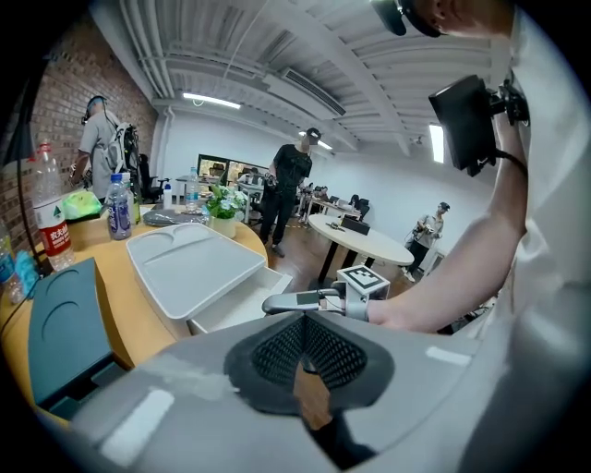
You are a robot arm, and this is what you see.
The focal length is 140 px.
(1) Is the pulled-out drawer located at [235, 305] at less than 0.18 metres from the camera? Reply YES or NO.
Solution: NO
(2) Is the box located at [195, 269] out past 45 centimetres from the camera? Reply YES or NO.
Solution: NO
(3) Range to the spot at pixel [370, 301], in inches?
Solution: Approximately 6.7 inches
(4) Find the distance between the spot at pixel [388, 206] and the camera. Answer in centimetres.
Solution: Approximately 309.2 centimetres
